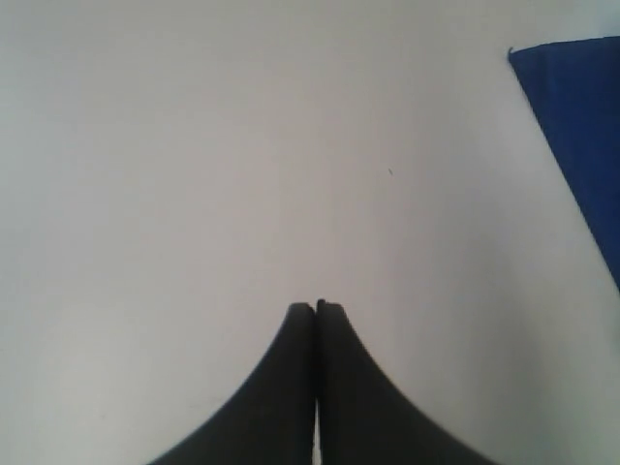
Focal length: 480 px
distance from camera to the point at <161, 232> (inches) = 14.9
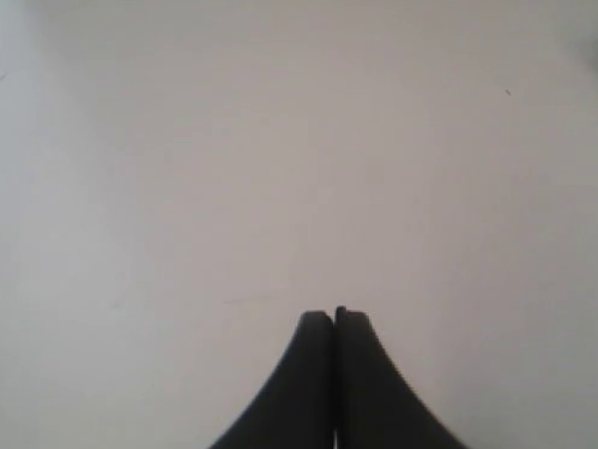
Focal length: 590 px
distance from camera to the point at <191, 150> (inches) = 14.7
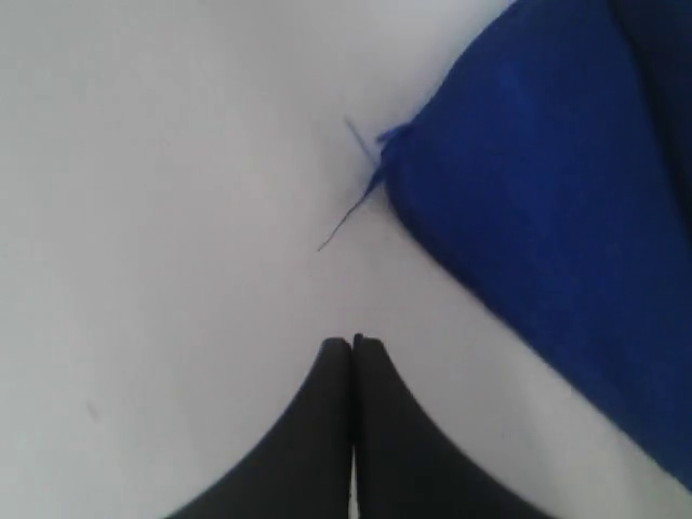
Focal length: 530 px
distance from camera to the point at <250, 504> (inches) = 2.4
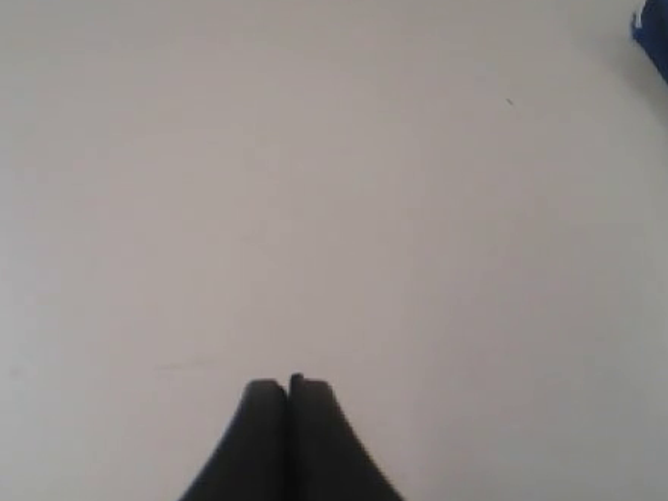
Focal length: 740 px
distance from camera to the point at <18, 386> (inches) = 10.8
